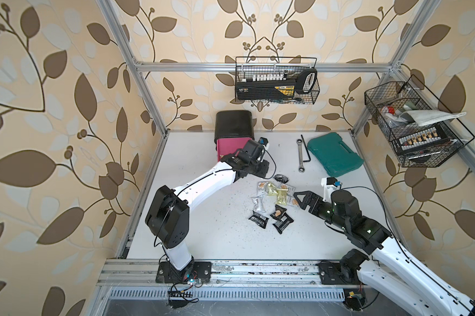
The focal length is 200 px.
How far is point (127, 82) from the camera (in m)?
0.93
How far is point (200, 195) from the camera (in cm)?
49.5
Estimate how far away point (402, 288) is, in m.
0.54
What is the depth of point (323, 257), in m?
0.80
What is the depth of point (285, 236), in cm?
84.4
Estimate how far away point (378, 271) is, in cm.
60.2
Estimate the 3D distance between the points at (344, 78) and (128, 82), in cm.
103.2
